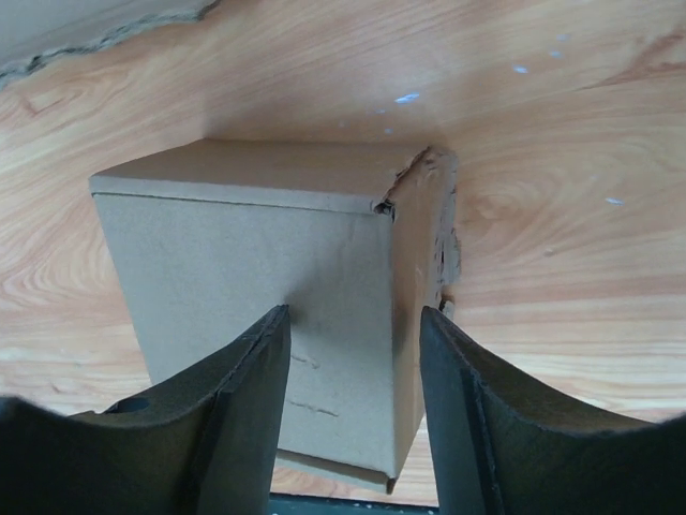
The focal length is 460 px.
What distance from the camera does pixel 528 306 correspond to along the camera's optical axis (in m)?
0.180

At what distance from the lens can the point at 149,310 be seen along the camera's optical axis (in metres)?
0.170

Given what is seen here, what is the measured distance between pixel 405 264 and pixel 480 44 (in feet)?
0.248

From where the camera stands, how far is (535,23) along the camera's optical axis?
0.139 meters

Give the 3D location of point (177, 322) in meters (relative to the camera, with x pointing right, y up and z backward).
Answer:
(-0.059, -0.023, -0.167)

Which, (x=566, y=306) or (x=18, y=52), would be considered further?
(x=18, y=52)

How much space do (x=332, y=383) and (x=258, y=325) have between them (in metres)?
0.041

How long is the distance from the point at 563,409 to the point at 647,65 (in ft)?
0.378

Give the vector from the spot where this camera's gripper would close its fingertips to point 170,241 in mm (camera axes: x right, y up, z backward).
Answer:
(-59, 24, -3)

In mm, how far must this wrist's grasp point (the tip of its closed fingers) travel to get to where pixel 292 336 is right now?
21

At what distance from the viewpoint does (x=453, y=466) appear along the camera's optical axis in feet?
0.310

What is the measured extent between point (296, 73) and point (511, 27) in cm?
7.6

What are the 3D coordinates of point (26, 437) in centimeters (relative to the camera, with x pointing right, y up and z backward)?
(-2.4, -1.4, -3.6)

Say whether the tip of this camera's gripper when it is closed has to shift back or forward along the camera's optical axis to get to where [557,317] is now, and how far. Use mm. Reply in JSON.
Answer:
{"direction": "forward", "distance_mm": 29}

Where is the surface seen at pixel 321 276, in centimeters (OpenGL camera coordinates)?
(-0.6, -0.5, -13.6)

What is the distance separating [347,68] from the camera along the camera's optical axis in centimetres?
16.5

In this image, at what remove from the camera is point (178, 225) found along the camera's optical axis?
5.84 inches

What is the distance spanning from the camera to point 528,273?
17.4 cm

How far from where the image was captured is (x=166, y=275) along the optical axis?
0.159 metres

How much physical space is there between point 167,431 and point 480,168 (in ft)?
0.458

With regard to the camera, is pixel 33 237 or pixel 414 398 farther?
pixel 33 237

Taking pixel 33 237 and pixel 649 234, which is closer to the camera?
pixel 649 234

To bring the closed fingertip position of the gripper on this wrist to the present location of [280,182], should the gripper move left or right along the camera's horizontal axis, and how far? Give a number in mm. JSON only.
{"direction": "left", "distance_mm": 22}

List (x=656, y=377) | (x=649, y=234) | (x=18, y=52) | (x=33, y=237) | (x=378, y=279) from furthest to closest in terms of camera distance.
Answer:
(x=33, y=237)
(x=18, y=52)
(x=656, y=377)
(x=649, y=234)
(x=378, y=279)

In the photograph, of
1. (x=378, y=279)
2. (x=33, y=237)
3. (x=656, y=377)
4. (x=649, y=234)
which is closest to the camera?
(x=378, y=279)

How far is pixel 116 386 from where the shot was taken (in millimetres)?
310

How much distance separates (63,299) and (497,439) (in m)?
0.293
